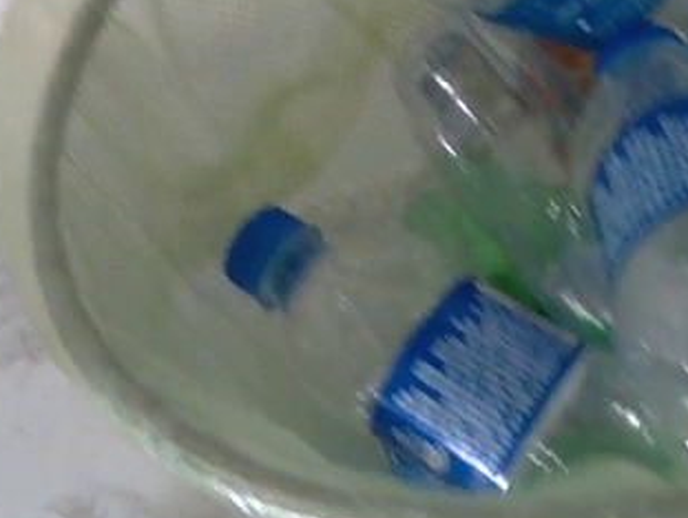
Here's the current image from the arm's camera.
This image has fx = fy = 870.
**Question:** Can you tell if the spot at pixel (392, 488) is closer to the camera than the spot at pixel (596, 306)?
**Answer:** yes

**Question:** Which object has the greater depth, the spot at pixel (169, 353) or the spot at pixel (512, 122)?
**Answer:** the spot at pixel (512, 122)

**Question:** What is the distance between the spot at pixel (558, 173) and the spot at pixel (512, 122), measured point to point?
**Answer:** 2.3 cm

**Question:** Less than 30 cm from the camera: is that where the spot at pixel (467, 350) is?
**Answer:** yes

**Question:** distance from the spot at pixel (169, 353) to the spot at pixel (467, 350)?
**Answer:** 8.0 cm

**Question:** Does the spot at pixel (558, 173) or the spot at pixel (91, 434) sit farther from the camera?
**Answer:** the spot at pixel (91, 434)

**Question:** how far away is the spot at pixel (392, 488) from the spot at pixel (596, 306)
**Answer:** 14.8 cm

